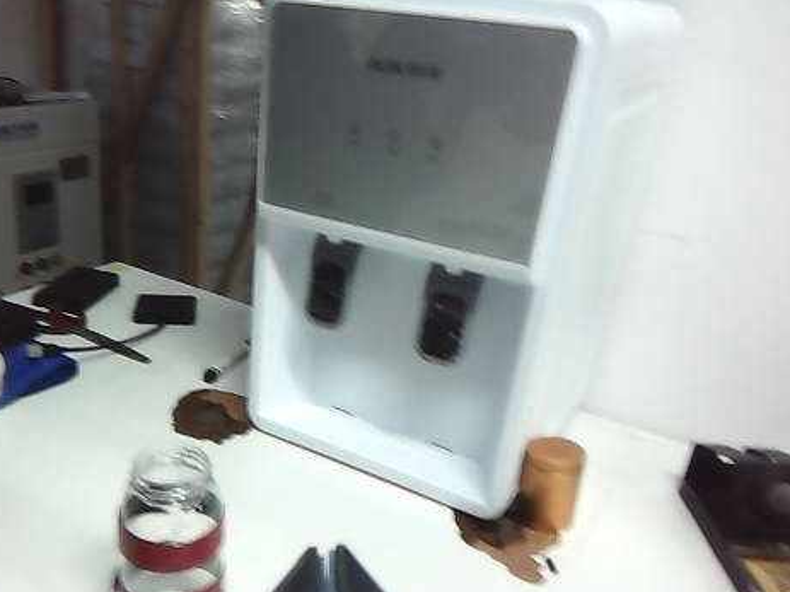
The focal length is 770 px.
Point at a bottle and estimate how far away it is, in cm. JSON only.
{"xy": [171, 510], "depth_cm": 44.3}
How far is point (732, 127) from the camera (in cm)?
66.2
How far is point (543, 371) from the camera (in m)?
0.60
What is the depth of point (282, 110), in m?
0.58
